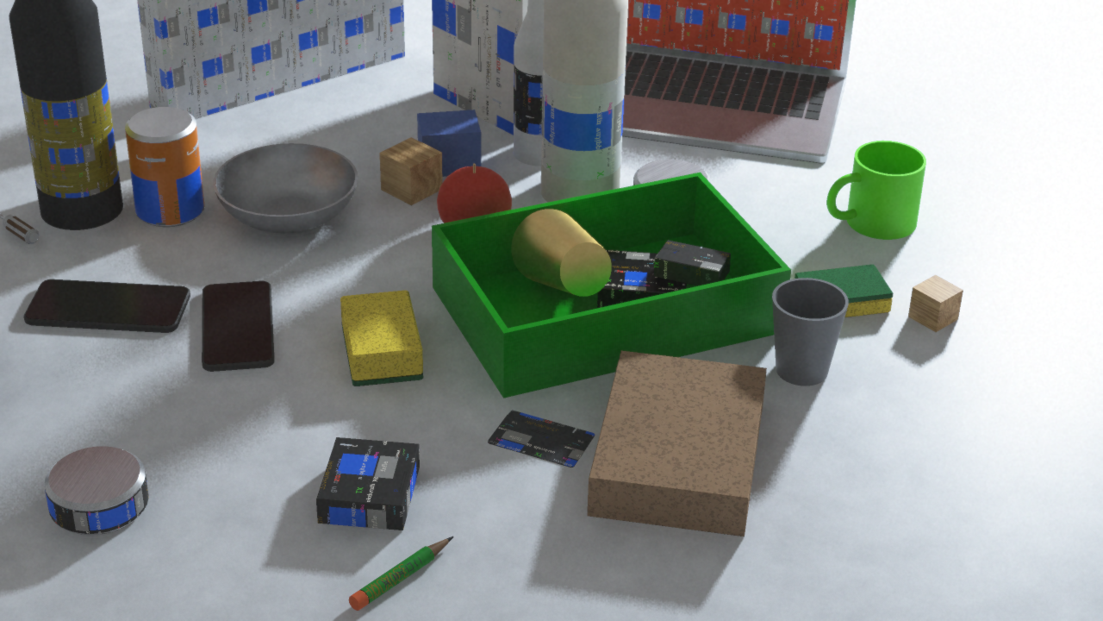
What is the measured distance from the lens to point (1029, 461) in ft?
5.533

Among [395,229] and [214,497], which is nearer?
[214,497]

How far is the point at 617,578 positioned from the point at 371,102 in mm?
870

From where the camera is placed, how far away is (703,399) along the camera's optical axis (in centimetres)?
168.2

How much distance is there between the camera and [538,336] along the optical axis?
67.95 inches

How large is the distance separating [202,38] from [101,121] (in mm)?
245

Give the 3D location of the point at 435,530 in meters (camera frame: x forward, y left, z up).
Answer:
(1.595, 0.100, -0.189)

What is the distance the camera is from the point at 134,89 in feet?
7.359

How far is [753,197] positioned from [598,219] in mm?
222

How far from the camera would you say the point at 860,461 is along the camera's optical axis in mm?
1683

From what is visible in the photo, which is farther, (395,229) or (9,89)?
(9,89)

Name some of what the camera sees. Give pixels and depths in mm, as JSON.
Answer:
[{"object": "card", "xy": [541, 438], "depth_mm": 1700}]

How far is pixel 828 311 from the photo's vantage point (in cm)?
177.9

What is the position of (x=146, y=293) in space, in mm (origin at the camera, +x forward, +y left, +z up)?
(1868, 408, 17)

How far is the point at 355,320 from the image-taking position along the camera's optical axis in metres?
1.788

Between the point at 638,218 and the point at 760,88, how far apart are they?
1.246ft

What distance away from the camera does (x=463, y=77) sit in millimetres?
2191

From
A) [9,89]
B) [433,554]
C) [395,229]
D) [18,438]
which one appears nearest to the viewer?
[433,554]
